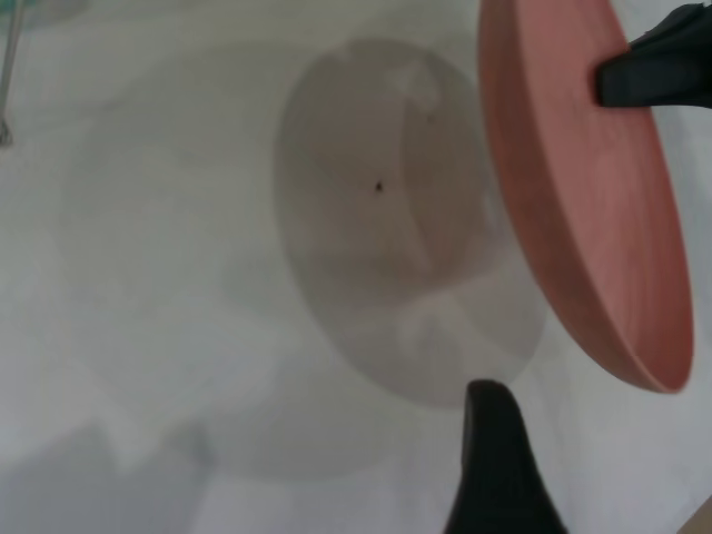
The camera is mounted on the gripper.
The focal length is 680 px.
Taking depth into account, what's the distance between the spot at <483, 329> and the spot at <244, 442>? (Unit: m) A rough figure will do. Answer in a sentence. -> The segment joining the spot at <483, 329> and the spot at <244, 442> has a length of 0.16 m.
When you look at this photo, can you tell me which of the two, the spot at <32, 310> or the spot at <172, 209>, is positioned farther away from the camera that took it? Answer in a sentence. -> Comparing how far the spot at <32, 310> and the spot at <172, 209> are from the camera, the farther is the spot at <172, 209>.
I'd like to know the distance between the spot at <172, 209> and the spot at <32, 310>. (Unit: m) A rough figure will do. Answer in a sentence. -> The actual distance between the spot at <172, 209> and the spot at <32, 310> is close to 0.07 m.
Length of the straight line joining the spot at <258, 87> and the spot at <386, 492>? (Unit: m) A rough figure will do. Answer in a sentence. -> The distance of the spot at <258, 87> from the spot at <386, 492> is about 0.20 m.
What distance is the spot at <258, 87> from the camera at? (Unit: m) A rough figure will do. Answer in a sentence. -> The spot at <258, 87> lies at roughly 0.32 m from the camera.
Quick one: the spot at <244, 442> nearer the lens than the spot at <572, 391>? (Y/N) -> Y
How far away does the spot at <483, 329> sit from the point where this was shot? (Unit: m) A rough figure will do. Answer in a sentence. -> The distance from the camera to the spot at <483, 329> comes out to 0.38 m.
